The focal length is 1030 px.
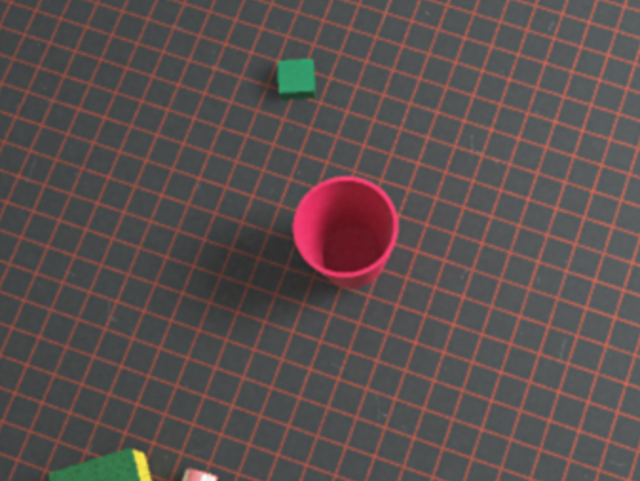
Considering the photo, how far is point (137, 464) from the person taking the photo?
0.830 metres

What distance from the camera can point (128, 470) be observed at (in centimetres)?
82.1

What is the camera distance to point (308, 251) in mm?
837

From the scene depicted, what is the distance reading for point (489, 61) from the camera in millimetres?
936

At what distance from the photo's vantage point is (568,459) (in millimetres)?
827
